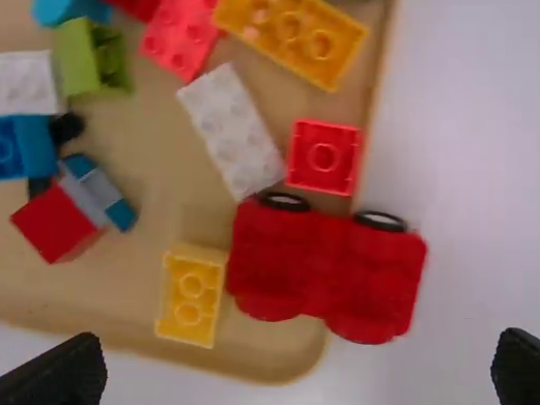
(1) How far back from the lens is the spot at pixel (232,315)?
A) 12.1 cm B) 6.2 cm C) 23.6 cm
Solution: C
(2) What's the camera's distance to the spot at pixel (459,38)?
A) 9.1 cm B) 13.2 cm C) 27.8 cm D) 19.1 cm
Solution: D
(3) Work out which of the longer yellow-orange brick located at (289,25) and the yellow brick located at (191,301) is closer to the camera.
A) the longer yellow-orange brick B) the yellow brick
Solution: A
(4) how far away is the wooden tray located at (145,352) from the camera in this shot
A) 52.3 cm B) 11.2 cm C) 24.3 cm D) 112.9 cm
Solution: C
